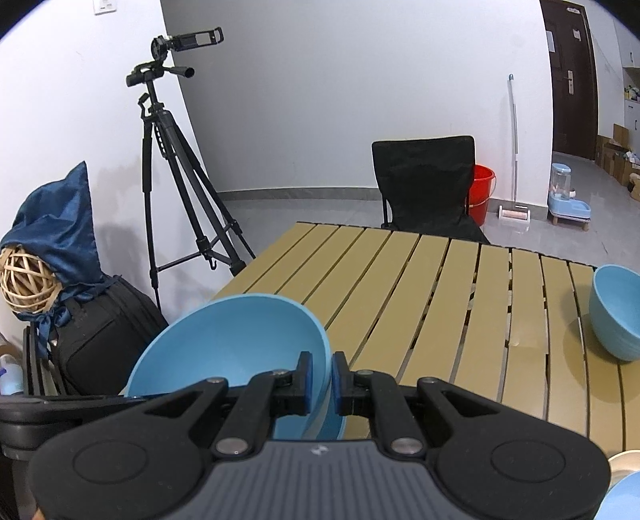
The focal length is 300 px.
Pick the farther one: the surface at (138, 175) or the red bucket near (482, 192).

Farther: the red bucket near (482, 192)

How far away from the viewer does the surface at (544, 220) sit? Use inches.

54.1in, roughly.

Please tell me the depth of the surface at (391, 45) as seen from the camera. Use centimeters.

Approximately 118.3cm.

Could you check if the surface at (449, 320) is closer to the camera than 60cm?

Yes.

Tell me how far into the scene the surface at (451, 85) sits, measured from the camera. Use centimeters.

The camera is 119.9cm from the surface at (451, 85).

